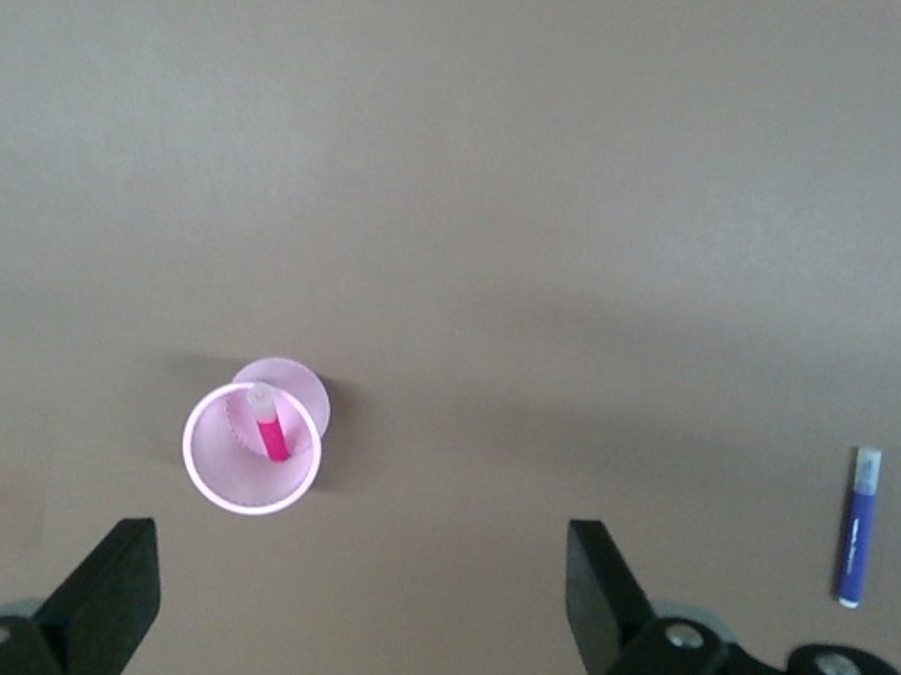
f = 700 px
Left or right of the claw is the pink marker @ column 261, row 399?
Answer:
left
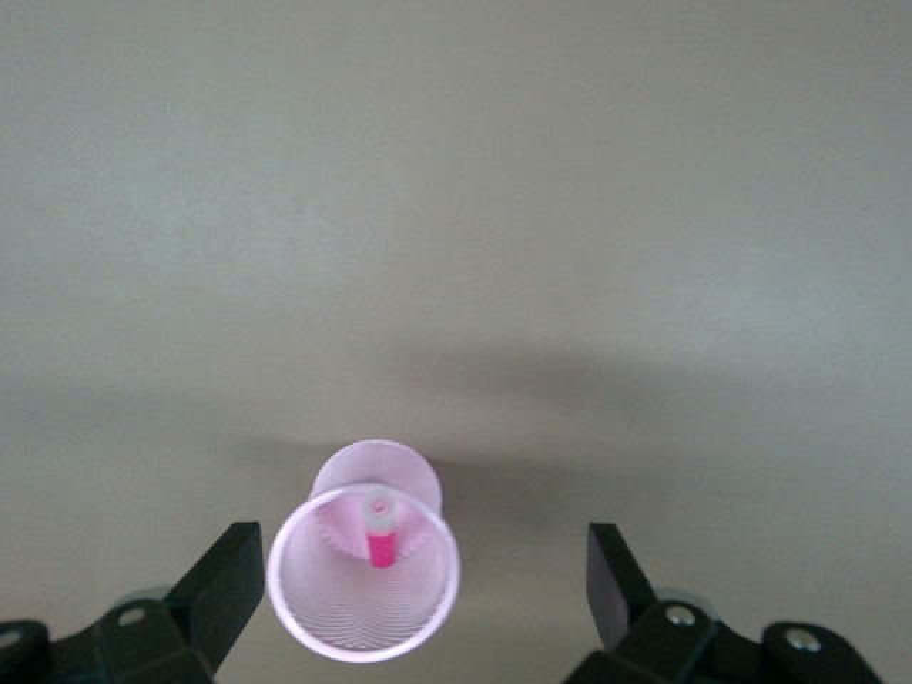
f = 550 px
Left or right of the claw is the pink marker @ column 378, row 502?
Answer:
left
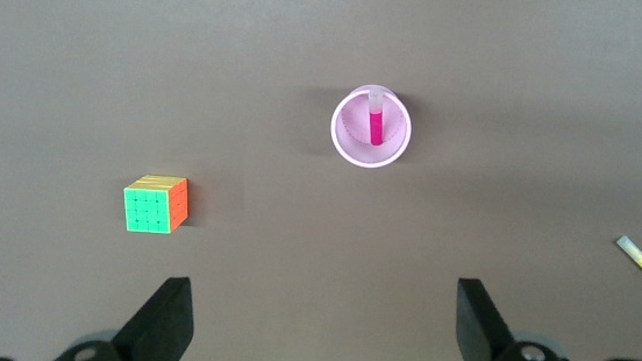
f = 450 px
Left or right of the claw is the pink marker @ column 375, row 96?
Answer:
right
